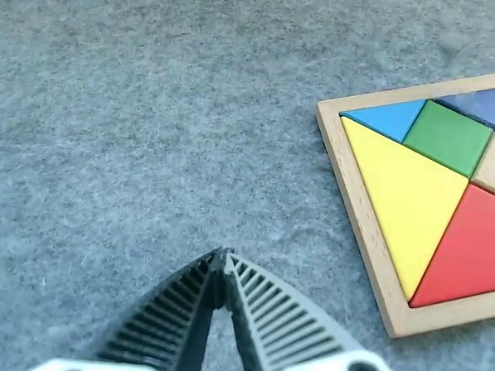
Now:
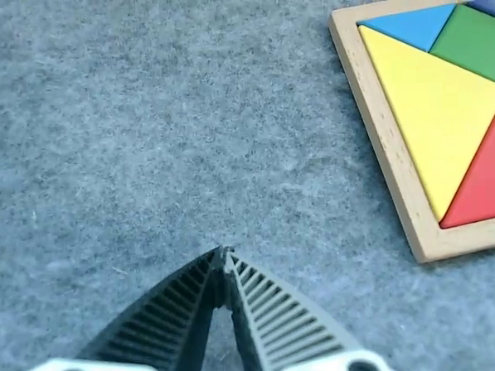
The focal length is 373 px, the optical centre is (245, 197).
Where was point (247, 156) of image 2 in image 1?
[238, 226]
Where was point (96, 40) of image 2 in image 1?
[108, 122]
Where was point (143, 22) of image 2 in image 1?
[150, 107]
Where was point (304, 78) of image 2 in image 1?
[291, 157]
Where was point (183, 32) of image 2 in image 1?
[186, 116]
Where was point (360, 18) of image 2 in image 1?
[342, 109]
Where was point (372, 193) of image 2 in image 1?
[353, 263]
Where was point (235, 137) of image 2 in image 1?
[227, 209]
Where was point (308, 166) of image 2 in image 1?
[294, 237]
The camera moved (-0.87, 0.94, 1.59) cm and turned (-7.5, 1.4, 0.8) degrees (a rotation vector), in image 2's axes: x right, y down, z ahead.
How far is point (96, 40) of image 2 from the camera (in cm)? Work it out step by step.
Match in image 1: (108, 122)
Lens distortion: small
Corrected for the turn = (108, 122) rotated by (7.5, -1.4, -0.8) degrees = (91, 71)
Parallax in y = 71 − 40 = 31 px
Pixels from centre = 71 − 197 = -126 px
Depth = (focal length × move down − pixels from centre × move ahead) ÷ parallax = (373 × 0.94 − (-126) × 1.59) ÷ 31 = (350.62 − (-200.34)) ÷ 31 = 550.96 ÷ 31 = 17.8 cm
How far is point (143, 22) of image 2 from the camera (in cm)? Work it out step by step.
Match in image 1: (150, 107)
Lens distortion: small
Corrected for the turn = (150, 107) rotated by (7.5, -1.4, -0.8) degrees = (134, 54)
Parallax in y = 54 − 22 = 32 px
Pixels from centre = 54 − 197 = -143 px
Depth = (focal length × move down − pixels from centre × move ahead) ÷ parallax = (373 × 0.94 − (-143) × 1.59) ÷ 32 = (350.62 − (-227.37)) ÷ 32 = 577.99 ÷ 32 = 18.1 cm
